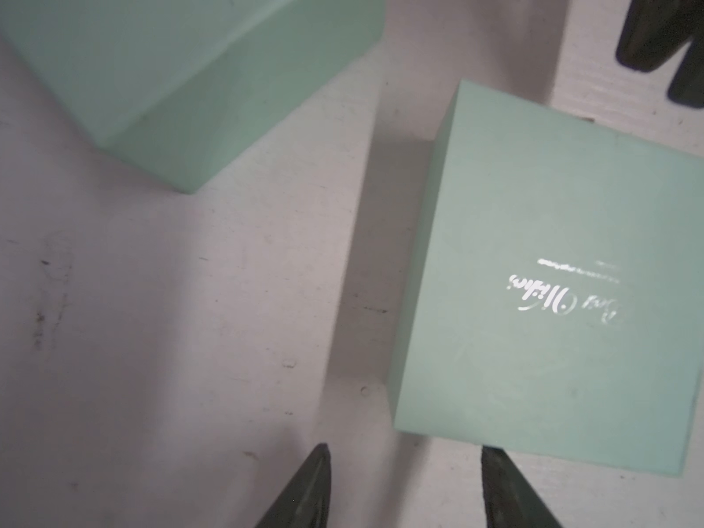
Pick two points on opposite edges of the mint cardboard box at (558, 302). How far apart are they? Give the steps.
Real span ≈ 9.0 cm
Edge pixels: (529, 453), (593, 124)
Span in the image = √((593 - 529)² + (453 - 124)²) = 335 px
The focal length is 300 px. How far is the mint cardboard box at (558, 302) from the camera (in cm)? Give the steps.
Depth = focal length × real span / span in the image = 300 × 9.0 / 335 = 8.1 cm
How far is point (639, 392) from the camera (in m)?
0.09
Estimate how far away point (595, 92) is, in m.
0.12
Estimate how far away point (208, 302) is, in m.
0.10
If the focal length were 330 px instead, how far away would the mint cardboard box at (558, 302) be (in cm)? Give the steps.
Depth = focal length × real span / span in the image = 330 × 9.0 / 335 = 8.9 cm
